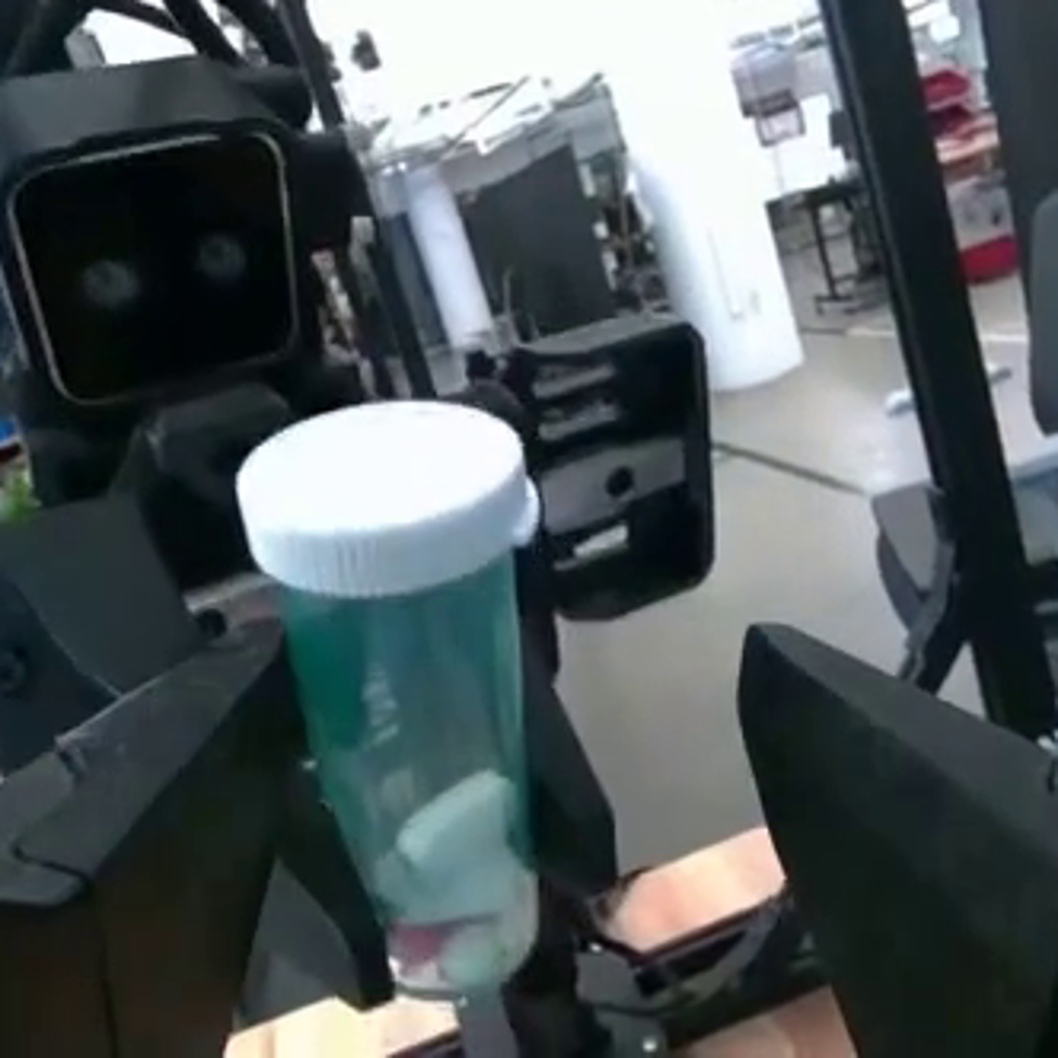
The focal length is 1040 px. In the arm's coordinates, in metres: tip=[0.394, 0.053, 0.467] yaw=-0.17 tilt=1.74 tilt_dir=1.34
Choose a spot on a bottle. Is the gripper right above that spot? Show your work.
Bottle: at (412, 744)
Going straight down, the gripper lands at: (538, 673)
Error right in the picture ≈ -0.015 m
Error up in the picture ≈ 0.000 m
Picture right, in the arm's axes = (cos(yaw), sin(yaw)) = (cos(-0.17), sin(-0.17)) = (0.986, -0.169)
Picture up, in the arm's axes = (-sin(yaw), cos(yaw)) = (0.169, 0.986)
Move = error right · picture right + error up · picture up = -0.015 · (0.986, -0.169) + 0.000 · (0.169, 0.986) = (-0.015, 0.003) m
Goal = tip + move = (0.394, 0.053) + (-0.015, 0.003) = (0.379, 0.056) m
Distance to move = √((-0.015)² + 0.003²) = 0.015 m
Lined up (within 0.02 m)? 0.015 < 0.02, so yes
